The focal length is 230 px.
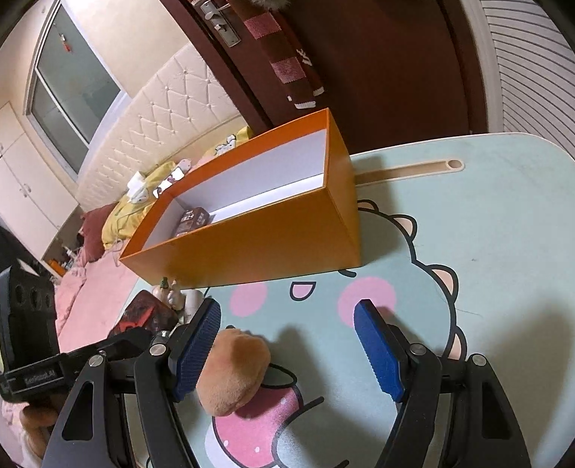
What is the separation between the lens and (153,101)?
0.691m

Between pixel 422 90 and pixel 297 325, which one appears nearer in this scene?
pixel 297 325

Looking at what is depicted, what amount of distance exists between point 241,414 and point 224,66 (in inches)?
31.30

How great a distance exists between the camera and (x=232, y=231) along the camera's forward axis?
0.138 metres

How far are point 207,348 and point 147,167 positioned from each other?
1171 millimetres

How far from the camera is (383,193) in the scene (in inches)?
7.30

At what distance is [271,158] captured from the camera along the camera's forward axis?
23.1 cm

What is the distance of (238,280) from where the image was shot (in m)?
0.183

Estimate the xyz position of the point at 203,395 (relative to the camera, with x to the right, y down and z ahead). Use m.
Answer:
(-0.045, 0.086, 0.095)

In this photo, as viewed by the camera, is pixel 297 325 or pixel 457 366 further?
pixel 297 325

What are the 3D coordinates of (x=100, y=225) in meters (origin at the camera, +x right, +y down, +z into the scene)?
(-1.103, -0.065, 1.041)

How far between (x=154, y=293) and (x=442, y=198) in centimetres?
26.6

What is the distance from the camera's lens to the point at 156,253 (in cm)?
17.4

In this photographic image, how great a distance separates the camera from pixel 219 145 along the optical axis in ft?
2.516

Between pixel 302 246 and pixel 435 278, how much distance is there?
8.4 cm

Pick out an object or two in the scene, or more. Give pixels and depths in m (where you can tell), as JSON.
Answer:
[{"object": "orange box", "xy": [271, 250], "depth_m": 0.145}, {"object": "tan plush", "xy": [233, 371], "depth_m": 0.101}, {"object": "dark brown door", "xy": [381, 58], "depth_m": 0.463}, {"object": "table", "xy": [512, 224]}, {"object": "tufted cream headboard", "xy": [166, 129], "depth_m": 0.793}, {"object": "striped scarf", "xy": [282, 62], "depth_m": 0.479}]

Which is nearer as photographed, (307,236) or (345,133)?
(307,236)

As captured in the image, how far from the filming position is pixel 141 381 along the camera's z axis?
5.0 centimetres
